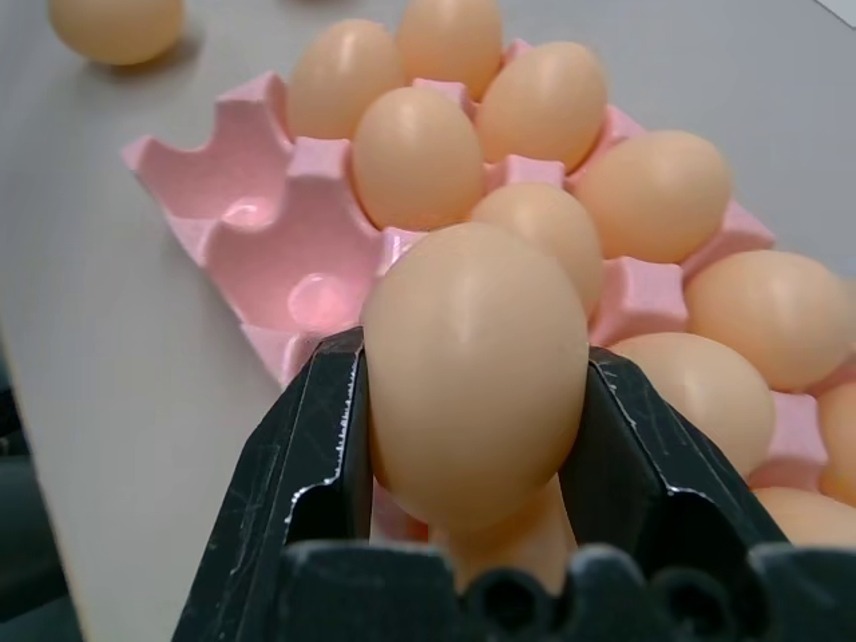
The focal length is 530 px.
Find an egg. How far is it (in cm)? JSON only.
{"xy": [352, 63], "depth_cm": 15.8}
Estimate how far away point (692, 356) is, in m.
0.112
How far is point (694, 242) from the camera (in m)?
0.143
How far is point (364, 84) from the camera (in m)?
0.158
